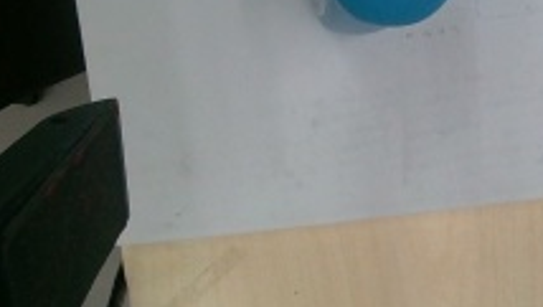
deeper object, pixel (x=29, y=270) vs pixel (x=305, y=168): Pixel (x=305, y=168).
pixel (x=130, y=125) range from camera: 36.1 centimeters.
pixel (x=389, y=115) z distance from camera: 35.4 centimeters.
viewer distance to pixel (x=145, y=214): 37.3 centimeters.
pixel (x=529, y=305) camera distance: 39.3 centimeters.
